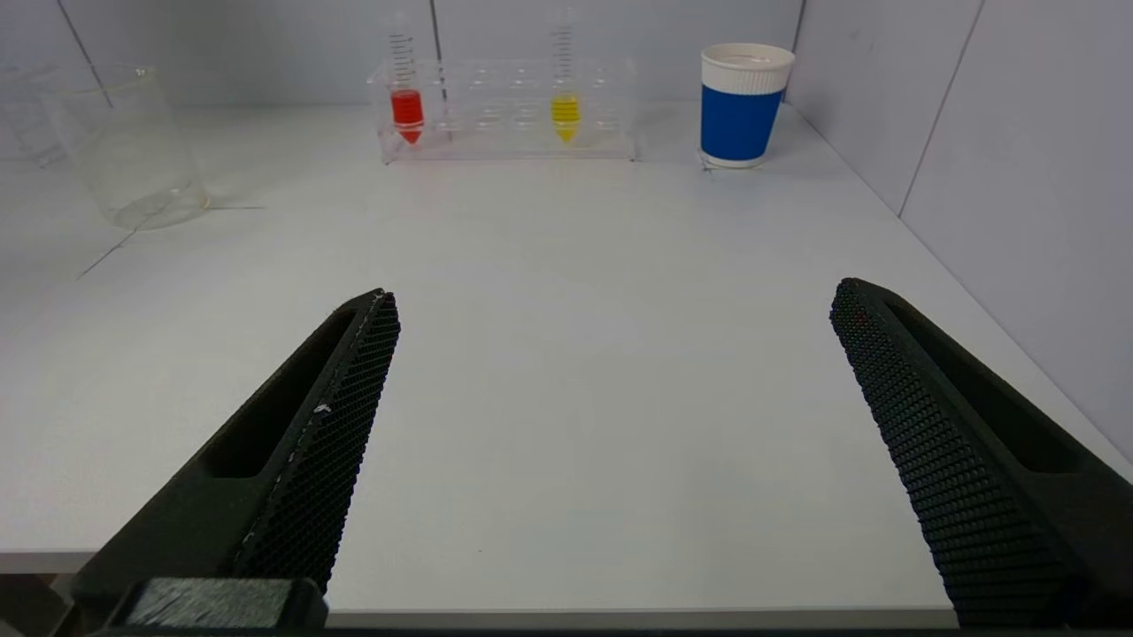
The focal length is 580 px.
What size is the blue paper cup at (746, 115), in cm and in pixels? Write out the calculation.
Physical span: about 11.1 cm
Edges: (746, 168), (748, 44)
Span in pixels = sqrt((748 - 746)^2 + (168 - 44)^2) = 124 px
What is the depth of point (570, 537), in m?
0.232
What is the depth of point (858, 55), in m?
0.503
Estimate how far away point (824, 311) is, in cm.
34.9
